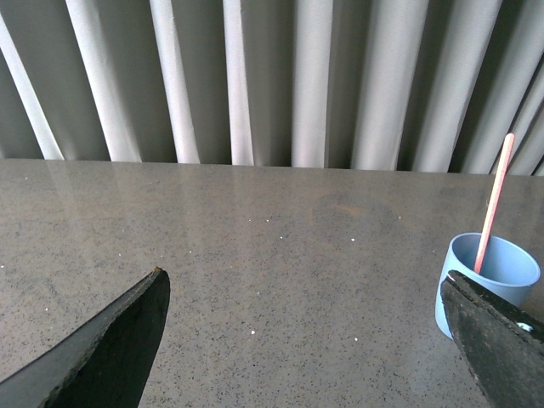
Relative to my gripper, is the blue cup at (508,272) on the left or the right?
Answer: right
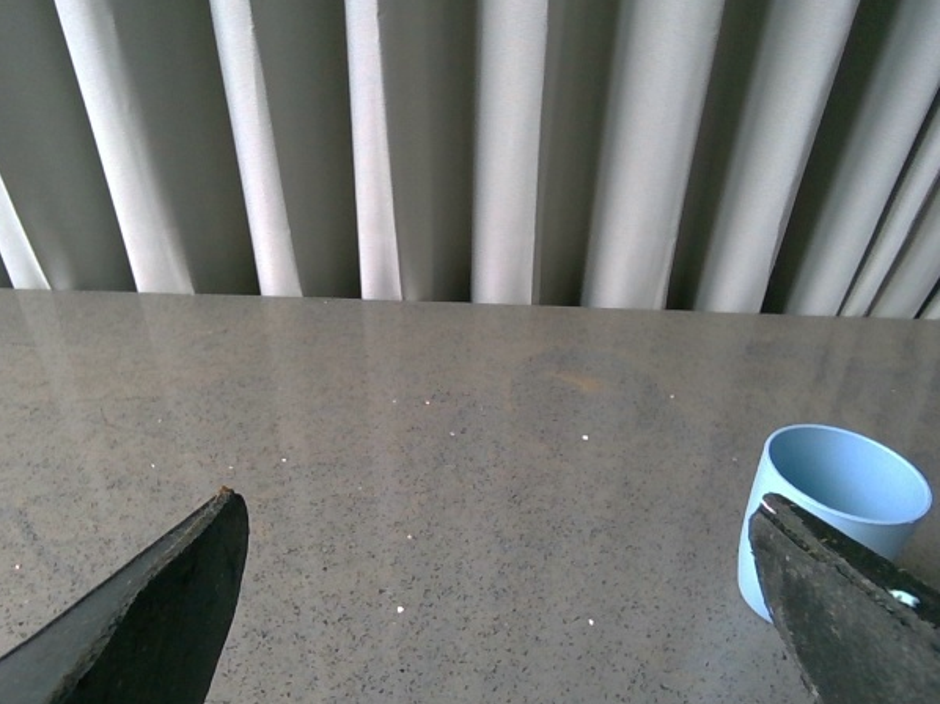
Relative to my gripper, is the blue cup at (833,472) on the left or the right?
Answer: right
